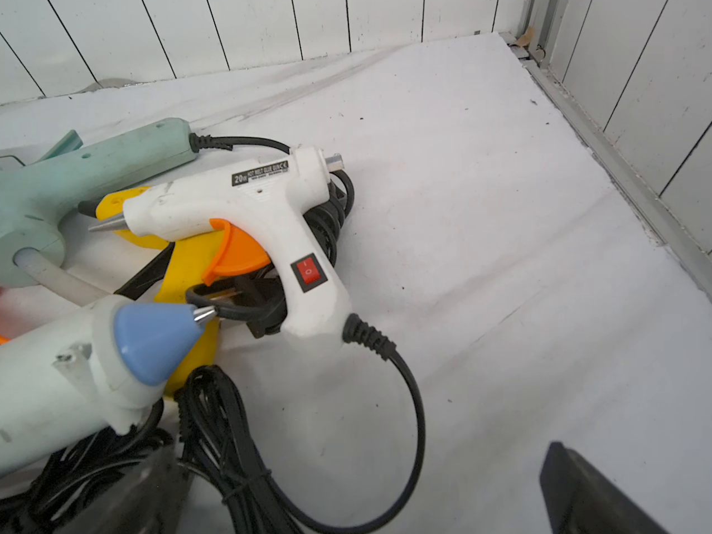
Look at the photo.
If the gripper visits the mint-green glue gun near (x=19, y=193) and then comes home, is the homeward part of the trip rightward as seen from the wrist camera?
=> Yes.
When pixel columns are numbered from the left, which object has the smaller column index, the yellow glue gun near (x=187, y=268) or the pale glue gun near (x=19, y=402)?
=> The pale glue gun.
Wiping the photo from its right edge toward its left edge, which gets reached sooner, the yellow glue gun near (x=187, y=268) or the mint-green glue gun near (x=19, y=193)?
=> The yellow glue gun.
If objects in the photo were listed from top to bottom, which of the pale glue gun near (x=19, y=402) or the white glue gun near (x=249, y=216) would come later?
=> The pale glue gun.
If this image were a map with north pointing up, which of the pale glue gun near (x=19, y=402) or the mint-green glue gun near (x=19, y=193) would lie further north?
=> The mint-green glue gun.
